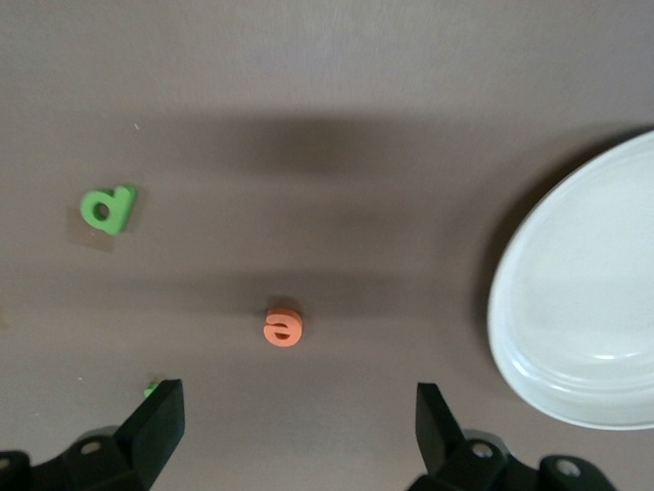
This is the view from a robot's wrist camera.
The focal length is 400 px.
Prompt: Looking at this frame, how far are the fingertips from the beige plate near [572, 339], in inches?
Response: It measures 7.7 inches.

